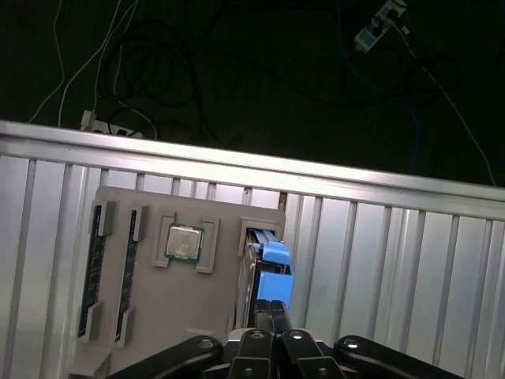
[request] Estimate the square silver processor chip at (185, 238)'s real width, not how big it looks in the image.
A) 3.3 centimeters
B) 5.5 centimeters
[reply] A
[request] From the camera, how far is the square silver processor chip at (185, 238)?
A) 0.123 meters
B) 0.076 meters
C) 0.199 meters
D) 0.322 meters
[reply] D
